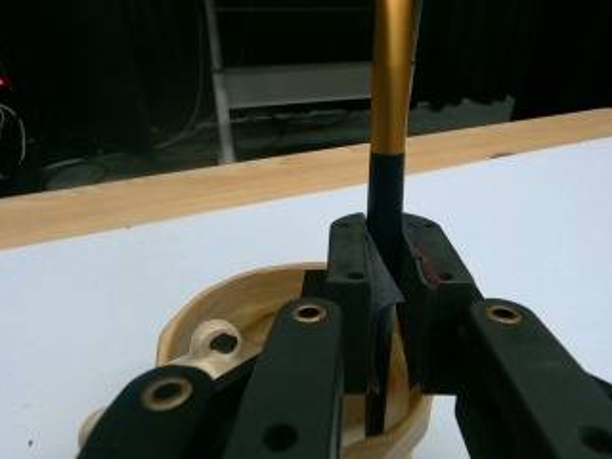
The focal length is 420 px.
**Question:** Which of the pot near x=247, y=303 or the handle near x=389, y=115 is the shorter distance from the camera?
A: the handle
B: the pot
**Answer:** A: the handle

**Question:** Checking: how far is the spot at pixel x=308, y=58 from my camera right now?
A: 109.0 centimeters
B: 163.4 centimeters
**Answer:** B: 163.4 centimeters

**Question:** The spot at pixel x=12, y=144 vs the spot at pixel x=293, y=356, which is nearer the lens?
A: the spot at pixel x=293, y=356
B: the spot at pixel x=12, y=144
**Answer:** A: the spot at pixel x=293, y=356

**Question:** What's the length of the vector from the handle near x=389, y=115 to the pot near x=247, y=303?
A: 7.4 centimeters
B: 3.1 centimeters
C: 4.8 centimeters
**Answer:** A: 7.4 centimeters

**Question:** How far back from the lens is the spot at pixel x=505, y=65?
A: 224.3 centimeters
B: 328.9 centimeters
**Answer:** A: 224.3 centimeters

**Question:** What's the distance from my viewpoint to the spot at pixel x=18, y=293?
A: 3.4 centimeters
B: 6.5 centimeters
C: 24.1 centimeters
D: 12.5 centimeters
**Answer:** C: 24.1 centimeters

